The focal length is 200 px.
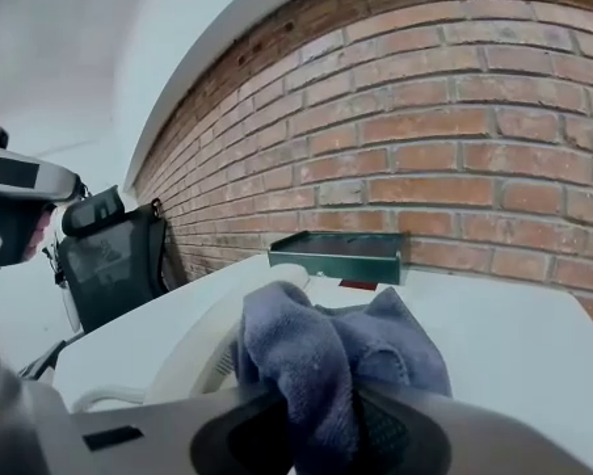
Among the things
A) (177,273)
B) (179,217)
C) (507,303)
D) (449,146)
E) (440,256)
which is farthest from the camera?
(177,273)

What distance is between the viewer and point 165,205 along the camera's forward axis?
4.256ft

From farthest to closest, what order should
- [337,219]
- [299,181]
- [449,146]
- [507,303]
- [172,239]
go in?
[172,239] > [299,181] > [337,219] > [449,146] > [507,303]

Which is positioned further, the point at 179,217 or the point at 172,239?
the point at 172,239

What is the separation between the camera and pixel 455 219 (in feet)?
0.939

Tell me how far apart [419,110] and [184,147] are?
98.7cm

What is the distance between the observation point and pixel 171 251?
150.3cm

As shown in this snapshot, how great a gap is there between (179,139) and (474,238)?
1.222m

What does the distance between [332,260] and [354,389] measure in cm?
23.3

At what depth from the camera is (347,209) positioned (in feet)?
1.414

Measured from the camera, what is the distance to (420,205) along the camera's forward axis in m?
0.325

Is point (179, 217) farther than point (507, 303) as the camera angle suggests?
Yes

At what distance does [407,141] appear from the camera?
0.319m

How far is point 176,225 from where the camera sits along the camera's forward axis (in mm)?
1230

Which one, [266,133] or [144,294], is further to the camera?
[144,294]

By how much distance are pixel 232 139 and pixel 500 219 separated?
73.7 cm

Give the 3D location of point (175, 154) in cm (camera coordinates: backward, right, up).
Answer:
(-99.9, -64.6, 45.7)

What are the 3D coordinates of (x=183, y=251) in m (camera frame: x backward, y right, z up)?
(-1.277, -0.761, -0.070)

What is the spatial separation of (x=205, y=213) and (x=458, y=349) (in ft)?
3.218

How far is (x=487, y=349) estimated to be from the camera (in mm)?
132

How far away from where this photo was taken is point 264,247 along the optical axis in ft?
2.164

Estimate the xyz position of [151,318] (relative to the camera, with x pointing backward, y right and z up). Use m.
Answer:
(-0.345, -0.300, -0.148)

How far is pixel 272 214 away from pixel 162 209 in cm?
122.4
